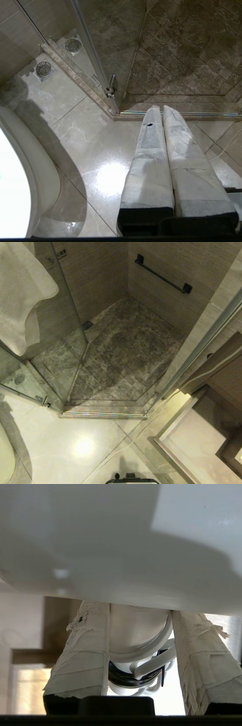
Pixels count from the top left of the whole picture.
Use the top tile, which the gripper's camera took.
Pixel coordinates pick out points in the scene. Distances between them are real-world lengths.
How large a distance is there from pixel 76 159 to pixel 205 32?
94.2 cm

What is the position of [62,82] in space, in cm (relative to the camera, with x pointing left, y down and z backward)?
(30.2, -20.0, -117.8)

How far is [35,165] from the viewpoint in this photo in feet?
2.840

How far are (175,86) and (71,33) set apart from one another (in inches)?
25.55

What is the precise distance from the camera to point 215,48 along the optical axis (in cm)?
111.6

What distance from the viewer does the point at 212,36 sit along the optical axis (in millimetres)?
1139

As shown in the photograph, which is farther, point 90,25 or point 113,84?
point 113,84

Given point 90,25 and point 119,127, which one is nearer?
point 90,25

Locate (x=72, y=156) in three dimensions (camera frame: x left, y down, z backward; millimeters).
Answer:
(224, 169, -1056)

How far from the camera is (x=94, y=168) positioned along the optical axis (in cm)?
102.9

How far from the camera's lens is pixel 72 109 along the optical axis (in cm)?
112.6

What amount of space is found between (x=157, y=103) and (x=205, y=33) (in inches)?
19.48

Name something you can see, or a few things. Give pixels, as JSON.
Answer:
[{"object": "shower threshold", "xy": [185, 113]}]

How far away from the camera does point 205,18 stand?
1175 millimetres

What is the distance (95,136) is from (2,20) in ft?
2.037

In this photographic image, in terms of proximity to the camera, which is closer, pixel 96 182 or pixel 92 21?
pixel 92 21

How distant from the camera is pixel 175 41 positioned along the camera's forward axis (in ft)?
3.781

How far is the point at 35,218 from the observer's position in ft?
2.082
